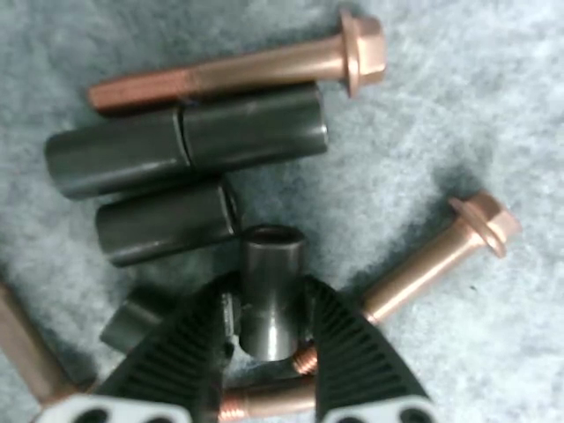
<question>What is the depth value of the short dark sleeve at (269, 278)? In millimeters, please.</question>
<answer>100 mm.</answer>
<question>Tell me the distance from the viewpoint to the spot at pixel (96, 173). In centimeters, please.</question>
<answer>9.4 cm.</answer>
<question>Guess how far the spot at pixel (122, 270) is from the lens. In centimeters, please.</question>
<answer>11.5 cm.</answer>
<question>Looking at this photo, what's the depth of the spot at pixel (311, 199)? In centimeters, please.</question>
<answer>11.1 cm.</answer>
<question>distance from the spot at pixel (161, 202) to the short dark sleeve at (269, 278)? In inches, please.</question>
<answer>1.3 in.</answer>
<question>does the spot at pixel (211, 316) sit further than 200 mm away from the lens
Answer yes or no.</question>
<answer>No.</answer>
